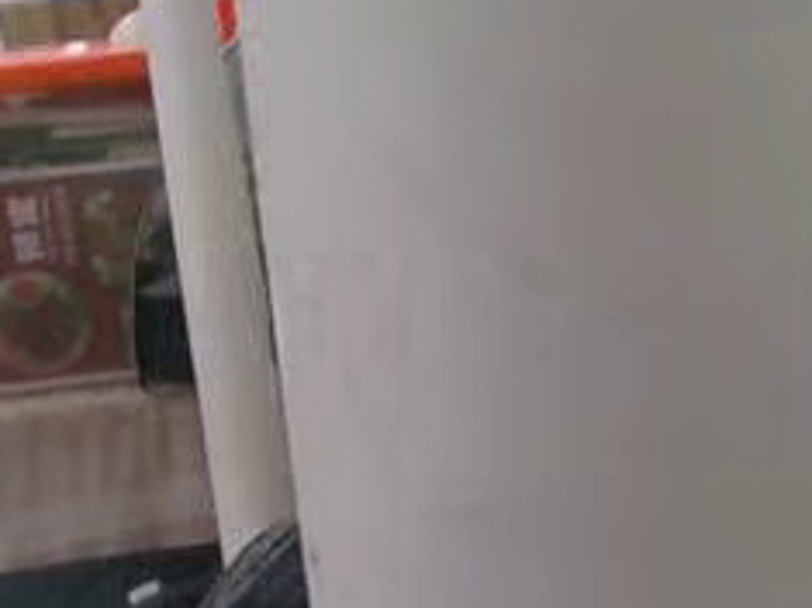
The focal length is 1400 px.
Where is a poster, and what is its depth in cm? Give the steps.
Location: (25, 253)
Edges: (28, 170), (50, 383)
Span in the image = √((50 − 28)² + (383 − 170)²) = 214 px
Physical span ≈ 18.8 cm
Distance from the camera = focal length × physical span ÷ span in the image = 1400 × 18.8 ÷ 214 = 123.0 cm
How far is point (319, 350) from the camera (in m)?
0.060
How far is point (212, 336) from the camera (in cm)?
52.8
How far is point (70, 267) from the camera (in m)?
1.213
